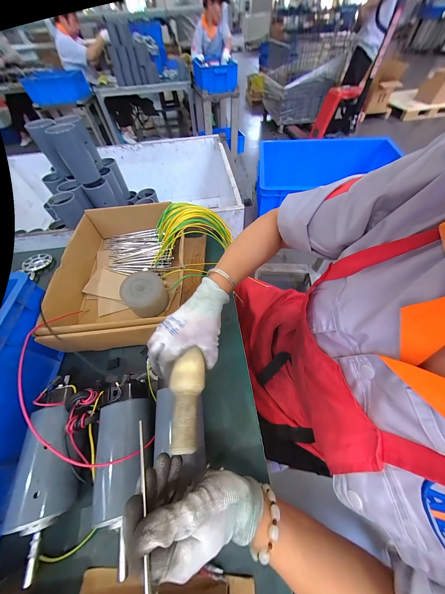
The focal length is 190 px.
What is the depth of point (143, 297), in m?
0.386
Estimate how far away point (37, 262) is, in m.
0.541
